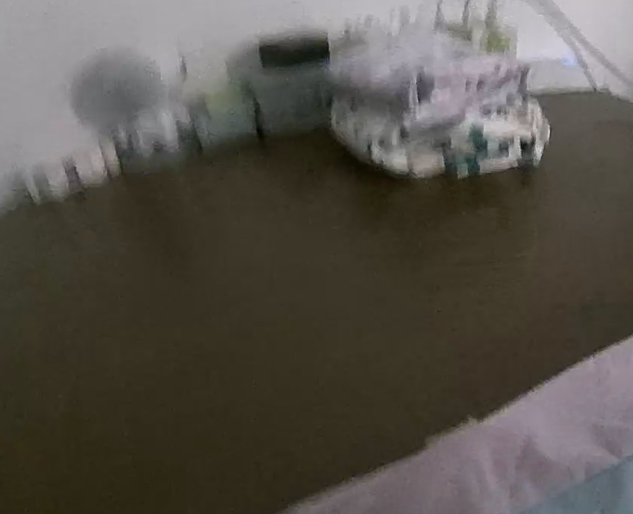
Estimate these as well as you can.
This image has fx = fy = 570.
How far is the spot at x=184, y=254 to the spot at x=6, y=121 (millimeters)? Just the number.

337

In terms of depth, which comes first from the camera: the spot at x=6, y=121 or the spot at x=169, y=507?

spot at x=169, y=507

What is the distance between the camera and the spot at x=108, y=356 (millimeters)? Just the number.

298

